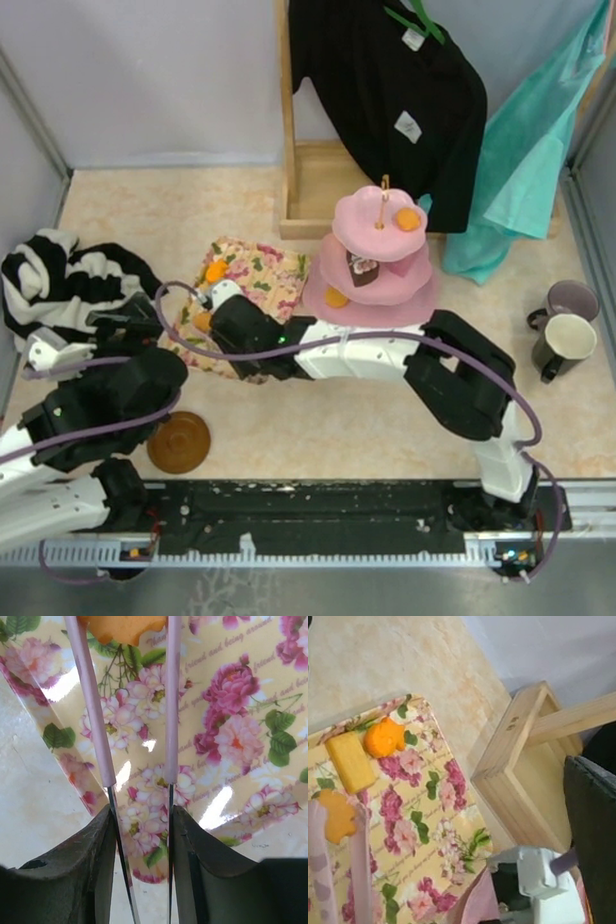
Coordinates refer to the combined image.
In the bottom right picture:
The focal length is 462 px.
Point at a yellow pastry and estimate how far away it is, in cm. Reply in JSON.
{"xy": [352, 761], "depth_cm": 43.3}
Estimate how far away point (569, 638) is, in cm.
70.2
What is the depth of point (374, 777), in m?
0.45
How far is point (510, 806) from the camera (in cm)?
57.7
